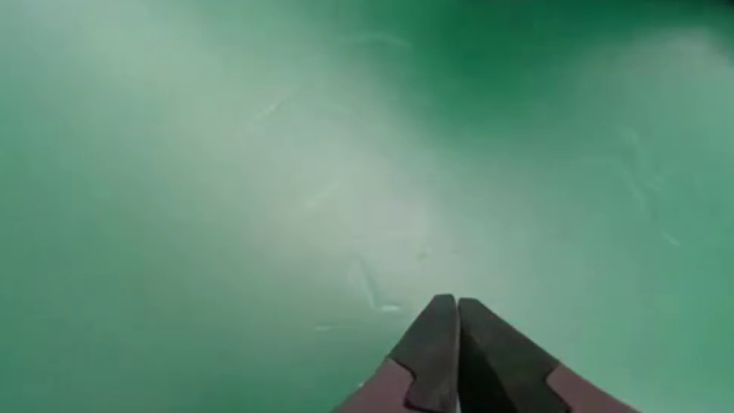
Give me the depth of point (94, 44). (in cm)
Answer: It's 17.1 cm away.
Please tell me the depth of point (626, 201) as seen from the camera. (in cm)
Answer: Maybe 15.7 cm.
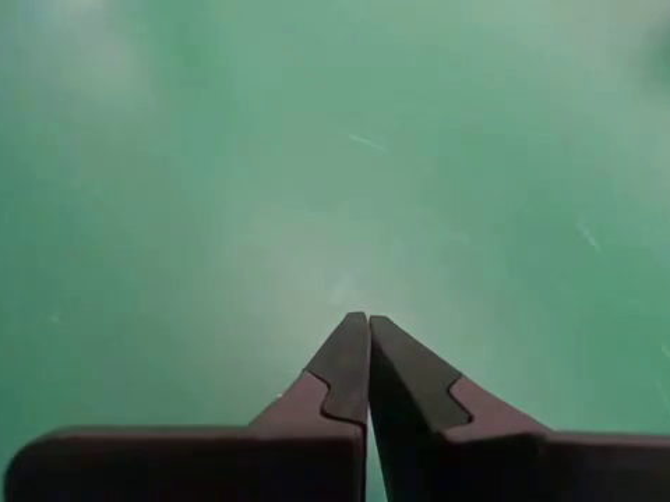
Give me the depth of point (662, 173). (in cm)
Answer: It's 20.6 cm away.
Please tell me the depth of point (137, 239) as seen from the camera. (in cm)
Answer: Maybe 18.0 cm.
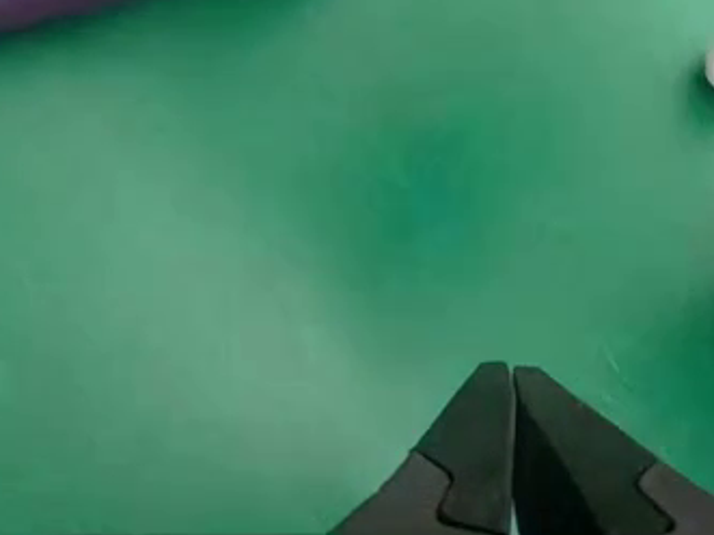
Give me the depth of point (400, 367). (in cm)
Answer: It's 19.2 cm away.
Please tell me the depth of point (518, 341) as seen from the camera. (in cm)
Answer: Maybe 20.0 cm.
